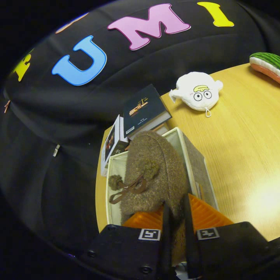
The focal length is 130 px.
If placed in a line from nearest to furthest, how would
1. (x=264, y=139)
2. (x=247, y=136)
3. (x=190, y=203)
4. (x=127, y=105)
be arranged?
(x=190, y=203) → (x=264, y=139) → (x=247, y=136) → (x=127, y=105)

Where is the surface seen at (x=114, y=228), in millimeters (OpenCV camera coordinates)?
(-26, 72, 71)

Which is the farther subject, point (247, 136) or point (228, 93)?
point (228, 93)

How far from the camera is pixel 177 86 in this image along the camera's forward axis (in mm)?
430

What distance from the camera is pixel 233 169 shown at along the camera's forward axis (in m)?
0.25

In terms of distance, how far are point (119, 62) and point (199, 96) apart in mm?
503

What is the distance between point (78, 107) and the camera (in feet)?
2.55

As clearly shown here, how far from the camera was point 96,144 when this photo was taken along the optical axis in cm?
105.1

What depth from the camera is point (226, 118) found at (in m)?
0.34

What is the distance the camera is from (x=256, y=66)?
27.0cm

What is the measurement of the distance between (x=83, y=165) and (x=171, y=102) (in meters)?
0.91

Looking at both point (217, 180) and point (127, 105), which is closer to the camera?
point (217, 180)

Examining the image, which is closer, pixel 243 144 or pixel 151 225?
pixel 151 225

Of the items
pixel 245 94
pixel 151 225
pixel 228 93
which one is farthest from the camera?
pixel 228 93

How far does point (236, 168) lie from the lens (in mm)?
247

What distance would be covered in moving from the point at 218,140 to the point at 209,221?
0.32 meters

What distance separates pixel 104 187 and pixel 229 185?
0.58 m

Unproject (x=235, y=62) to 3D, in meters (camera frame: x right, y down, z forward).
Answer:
(0.549, -0.603, 0.500)

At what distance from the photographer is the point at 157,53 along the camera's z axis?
53.1 cm

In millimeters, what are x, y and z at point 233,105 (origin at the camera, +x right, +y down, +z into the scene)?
(313, -147, 342)

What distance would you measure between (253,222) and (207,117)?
1.334 feet

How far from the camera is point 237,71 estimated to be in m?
0.40

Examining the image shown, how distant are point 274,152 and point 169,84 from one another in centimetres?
67.6
